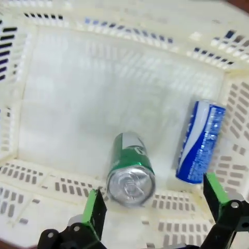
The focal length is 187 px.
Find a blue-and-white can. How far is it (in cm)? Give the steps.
Position in the image: (202, 140)
Opposite edges: (187, 182), (211, 103)
Size in the image = √((211 - 187)² + (182 - 103)²) = 83 px
True size ≈ 13.0 cm
Distance from the camera = focal length · true size / size in the image = 187 · 13.0 / 83 = 29.3 cm
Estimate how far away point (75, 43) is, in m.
0.258
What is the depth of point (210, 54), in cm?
23.6
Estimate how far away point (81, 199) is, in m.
0.242
